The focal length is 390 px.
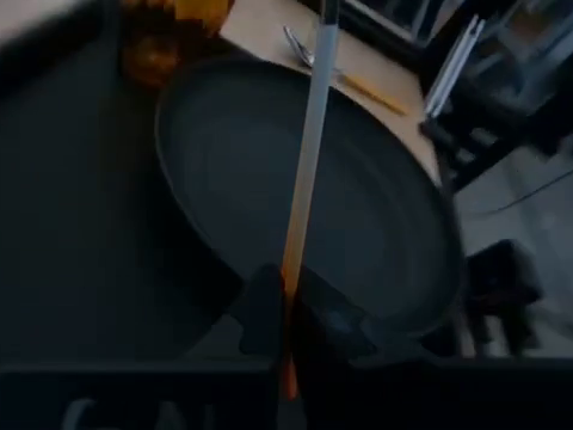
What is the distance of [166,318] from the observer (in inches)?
7.91

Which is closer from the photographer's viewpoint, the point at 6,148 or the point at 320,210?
the point at 6,148

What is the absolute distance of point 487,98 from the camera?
68.3 centimetres

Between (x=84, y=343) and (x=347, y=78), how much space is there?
43.5 cm

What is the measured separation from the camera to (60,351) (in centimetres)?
16.5

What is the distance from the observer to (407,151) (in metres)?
0.37

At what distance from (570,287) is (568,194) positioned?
1.39 m

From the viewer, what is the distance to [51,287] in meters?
0.18

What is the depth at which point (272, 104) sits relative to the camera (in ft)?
1.13

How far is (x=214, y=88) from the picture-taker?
30.4 cm

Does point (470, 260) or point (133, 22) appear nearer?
point (133, 22)

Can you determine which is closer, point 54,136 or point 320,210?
point 54,136

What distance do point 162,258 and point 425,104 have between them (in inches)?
19.62

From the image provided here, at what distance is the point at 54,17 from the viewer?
265 millimetres

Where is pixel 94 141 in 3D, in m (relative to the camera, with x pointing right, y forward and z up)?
(-0.127, 0.245, 0.049)

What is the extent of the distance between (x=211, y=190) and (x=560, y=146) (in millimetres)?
679

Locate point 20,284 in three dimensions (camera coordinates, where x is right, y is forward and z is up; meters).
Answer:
(-0.127, 0.172, -0.033)

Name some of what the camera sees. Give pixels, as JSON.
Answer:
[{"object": "spoon", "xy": [306, 57]}]
